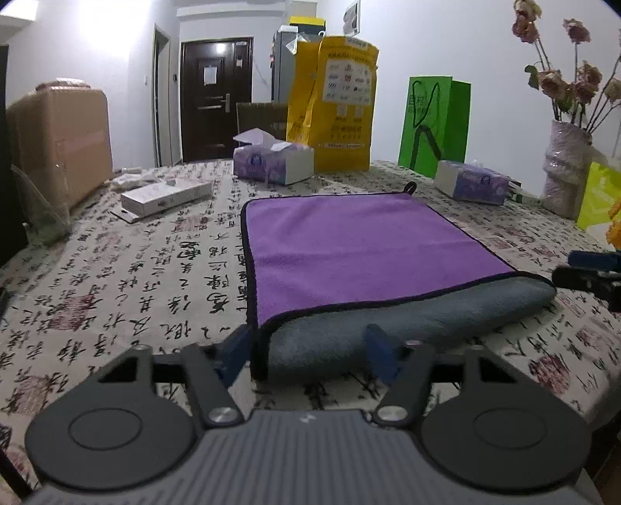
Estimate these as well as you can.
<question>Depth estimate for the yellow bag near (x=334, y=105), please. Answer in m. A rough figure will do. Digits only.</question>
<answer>0.53</answer>
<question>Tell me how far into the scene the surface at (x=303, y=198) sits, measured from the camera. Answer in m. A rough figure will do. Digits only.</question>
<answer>0.43</answer>
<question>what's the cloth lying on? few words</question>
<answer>A table with a character-print tablecloth</answer>
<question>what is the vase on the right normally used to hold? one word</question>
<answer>Flowers</answer>
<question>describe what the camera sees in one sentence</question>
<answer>A gripper faces a purple and grey cloth with black edging, partly folded on a table with a patterned cover, with tissue boxes, bags, a cardboard box and a vase of flowers around it.</answer>
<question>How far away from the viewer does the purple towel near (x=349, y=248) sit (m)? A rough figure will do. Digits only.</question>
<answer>0.30</answer>
